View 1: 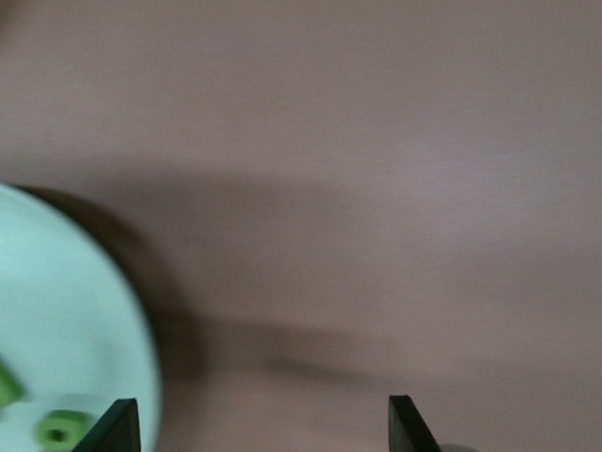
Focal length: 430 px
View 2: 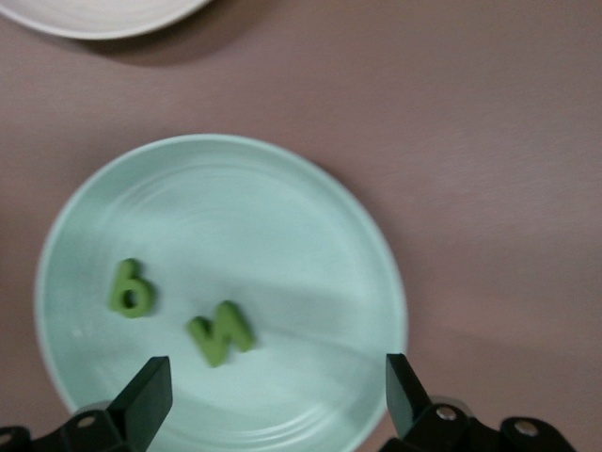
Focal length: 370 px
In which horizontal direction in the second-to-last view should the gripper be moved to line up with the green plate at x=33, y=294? left
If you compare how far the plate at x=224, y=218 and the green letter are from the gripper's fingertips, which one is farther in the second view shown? the plate
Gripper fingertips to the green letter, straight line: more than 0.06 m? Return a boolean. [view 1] true
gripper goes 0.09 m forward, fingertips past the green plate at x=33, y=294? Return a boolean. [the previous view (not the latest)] true
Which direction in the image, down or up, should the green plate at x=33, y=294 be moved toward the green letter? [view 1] down
